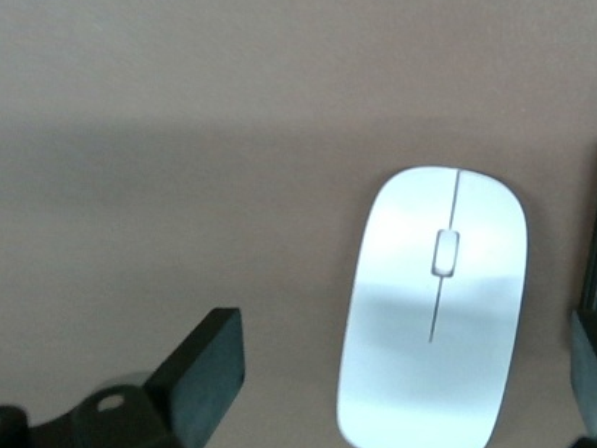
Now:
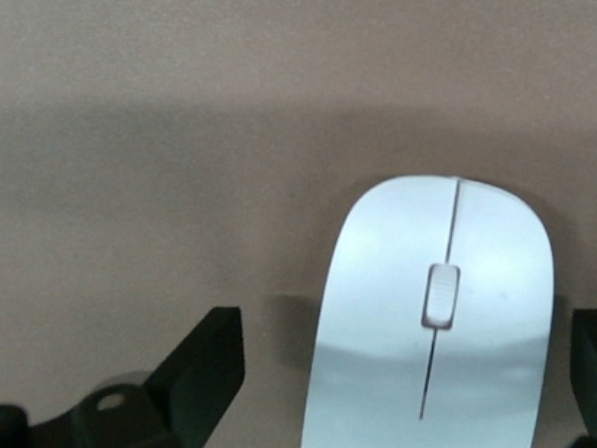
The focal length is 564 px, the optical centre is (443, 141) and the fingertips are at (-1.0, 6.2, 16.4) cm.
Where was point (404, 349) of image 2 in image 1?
[418, 292]
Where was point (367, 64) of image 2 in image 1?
[389, 84]
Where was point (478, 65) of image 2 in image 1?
[473, 86]
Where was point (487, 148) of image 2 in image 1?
[479, 147]
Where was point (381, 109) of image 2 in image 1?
[400, 118]
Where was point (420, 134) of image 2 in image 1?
[429, 136]
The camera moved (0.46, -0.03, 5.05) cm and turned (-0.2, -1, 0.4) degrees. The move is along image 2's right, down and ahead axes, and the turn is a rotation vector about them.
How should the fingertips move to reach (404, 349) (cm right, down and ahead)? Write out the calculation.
Match in image 1: (418, 292)
Lens distortion: small
Without the rotation = (418, 292) rotated by (0.2, 1, -0.4) degrees = (429, 290)
Disparity in y = 290 - 349 = -59 px
Pixels from centre = 290 - 141 = 149 px
Depth = (focal length * move down - pixels from centre * move ahead) / disparity = (564 * (-0.03) - 149 * 5.05) / (-59) = (-16.92 - 752.45) / (-59) = -769.37 / (-59) = 13.0 cm
Right of the camera = (x - centre x) * depth / focal length = (404 - 443) * 13.0 / 564 = -0.9 cm
Down from the camera = (y - centre y) * depth / focal length = (349 - 141) * 13.0 / 564 = 4.8 cm
From the fingertips = (right, down, depth) - fingertips = (-0.9, 4.8, 13.0) - (-1.0, 6.2, 16.4) = (0.1, -1.4, -3.4) cm
Between the fingers? maybe
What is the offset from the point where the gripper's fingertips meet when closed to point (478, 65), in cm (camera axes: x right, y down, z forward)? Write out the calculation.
Match in image 1: (473, 86)
Lens distortion: small
Without the rotation = (473, 86) rotated by (0.2, 1, -0.4) degrees = (483, 84)
Disparity in y = 84 - 65 = 19 px
Pixels from centre = 84 - 141 = -57 px
Depth = (focal length * move down - pixels from centre * move ahead) / disparity = (564 * (-0.03) - (-57) * 5.05) / 19 = (-16.92 - (-287.85)) / 19 = 270.93 / 19 = 14.3 cm
Right of the camera = (x - centre x) * depth / focal length = (478 - 443) * 14.3 / 564 = 0.9 cm
Down from the camera = (y - centre y) * depth / focal length = (65 - 141) * 14.3 / 564 = -1.9 cm
From the fingertips = (right, down, depth) - fingertips = (0.9, -1.9, 14.3) - (-1.0, 6.2, 16.4) = (1.9, -8.1, -2.1) cm
Between the fingers? no
